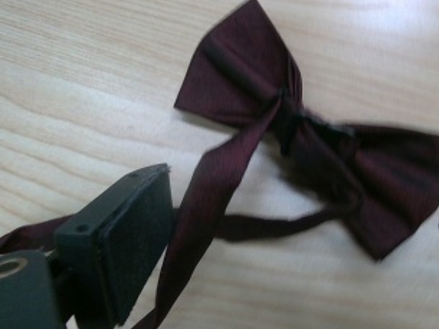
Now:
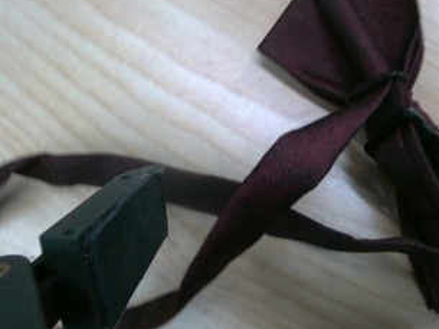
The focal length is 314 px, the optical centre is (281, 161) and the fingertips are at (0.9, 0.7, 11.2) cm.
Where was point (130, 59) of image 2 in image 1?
[60, 141]
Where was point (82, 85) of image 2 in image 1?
[21, 173]
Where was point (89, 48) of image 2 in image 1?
[21, 140]
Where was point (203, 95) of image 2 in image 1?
[131, 154]
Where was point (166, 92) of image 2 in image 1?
[98, 160]
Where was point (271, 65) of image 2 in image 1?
[188, 116]
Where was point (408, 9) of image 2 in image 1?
[277, 45]
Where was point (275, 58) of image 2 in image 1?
[191, 109]
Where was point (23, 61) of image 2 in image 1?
out of view
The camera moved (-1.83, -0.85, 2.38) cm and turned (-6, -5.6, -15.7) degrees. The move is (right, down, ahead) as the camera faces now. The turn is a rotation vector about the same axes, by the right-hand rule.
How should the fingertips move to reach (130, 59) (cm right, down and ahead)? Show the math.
In image 1: (60, 141)
Lens distortion: small
Corrected for the turn = (60, 141) rotated by (6, 5.6, 15.7) degrees = (116, 57)
Parallax in x = 116 - 130 = -14 px
Pixels from centre = 116 - 281 = -165 px
Depth = (focal length * move right - pixels from centre * move ahead) / parallax = (314 * (-1.83) - (-165) * 2.38) / (-14) = (-574.62 - (-392.7)) / (-14) = -181.92 / (-14) = 13.0 cm
Right of the camera = (x - centre x) * depth / focal length = (130 - 281) * 13.0 / 314 = -6.3 cm
Down from the camera = (y - centre y) * depth / focal length = (59 - 161) * 13.0 / 314 = -4.2 cm
Offset = (right, down, depth) - fingertips = (-6.3, -4.2, 13.0) - (0.9, 0.7, 11.2) = (-7.2, -4.9, 1.8) cm
Between the fingers? no
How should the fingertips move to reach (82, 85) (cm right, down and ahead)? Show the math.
In image 1: (21, 173)
Lens distortion: small
Corrected for the turn = (21, 173) rotated by (6, 5.6, 15.7) degrees = (76, 78)
Parallax in y = 78 - 85 = -7 px, too small to triangulate
Estimated depth ~ 11.9 cm
Right of the camera = (x - centre x) * depth / focal length = (82 - 281) * 11.9 / 314 = -7.5 cm
Down from the camera = (y - centre y) * depth / focal length = (85 - 161) * 11.9 / 314 = -2.9 cm
Offset = (right, down, depth) - fingertips = (-7.5, -2.9, 11.9) - (0.9, 0.7, 11.2) = (-8.4, -3.6, 0.7) cm
Between the fingers? no
